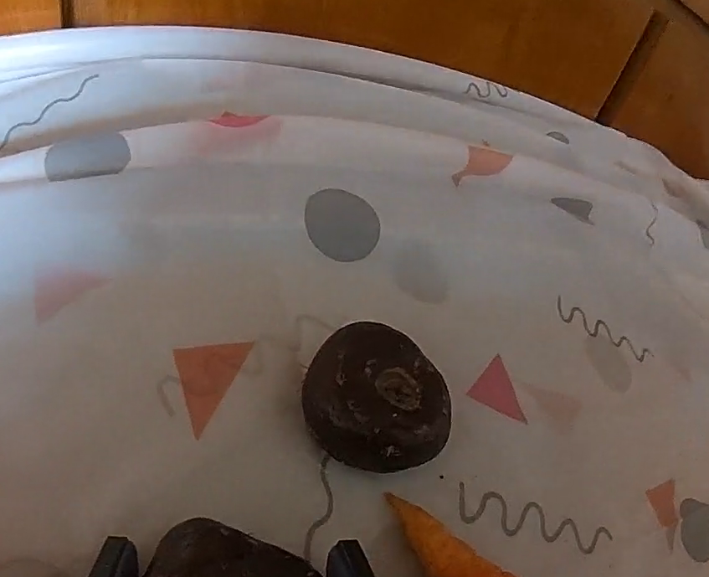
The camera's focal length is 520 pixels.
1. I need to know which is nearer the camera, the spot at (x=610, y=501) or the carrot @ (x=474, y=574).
the carrot @ (x=474, y=574)
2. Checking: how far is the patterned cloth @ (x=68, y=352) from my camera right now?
0.134 m
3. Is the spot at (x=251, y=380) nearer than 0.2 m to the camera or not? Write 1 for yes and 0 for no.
1
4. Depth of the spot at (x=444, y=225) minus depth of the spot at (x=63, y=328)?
0.083 m
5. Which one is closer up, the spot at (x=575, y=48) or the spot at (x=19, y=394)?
the spot at (x=19, y=394)
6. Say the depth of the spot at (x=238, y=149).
0.184 m
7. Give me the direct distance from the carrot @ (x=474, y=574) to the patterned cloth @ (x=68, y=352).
0.132 m
